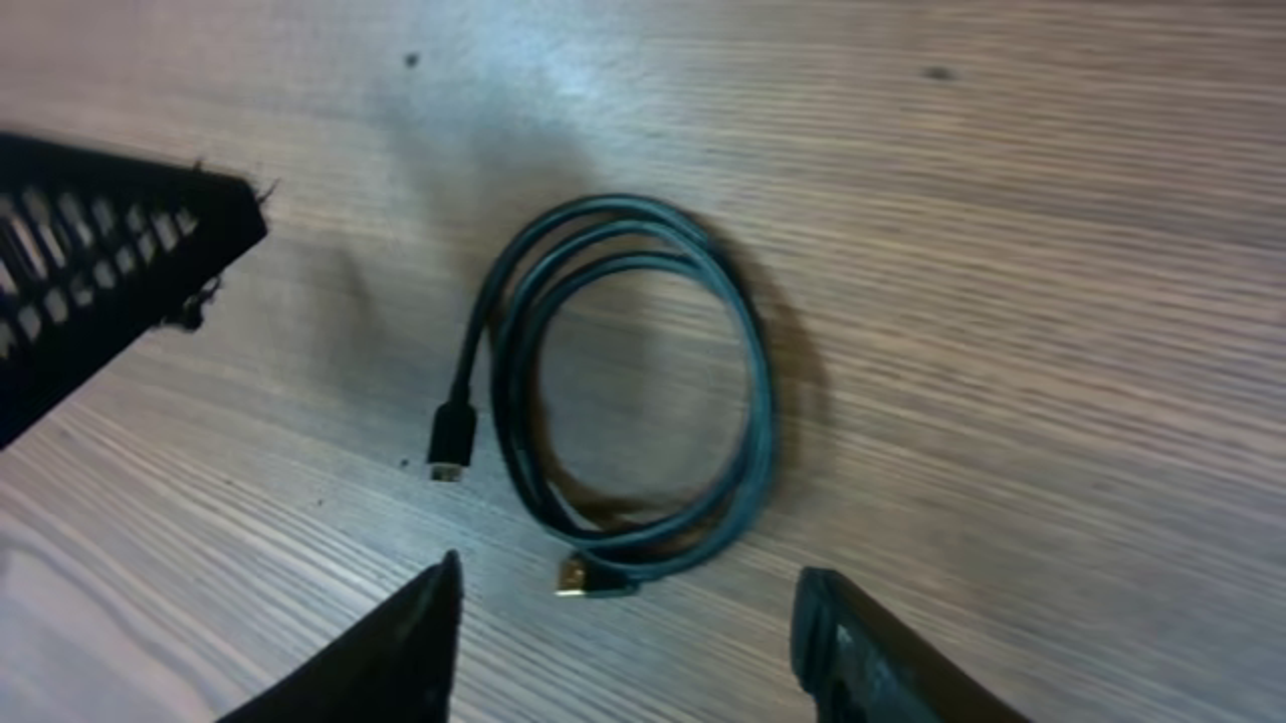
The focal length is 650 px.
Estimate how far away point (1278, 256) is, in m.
0.146
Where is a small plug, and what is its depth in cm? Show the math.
Pixel: (457, 418)
Edge pixels: (445, 480), (458, 401)
Apparent span = √((458 − 445)² + (480 − 401)²) = 80 px
Real span ≈ 2.9 cm
Depth = focal length × real span / apparent span = 650 × 2.9 / 80 = 23.6 cm
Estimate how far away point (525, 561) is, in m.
0.240
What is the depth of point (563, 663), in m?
0.239
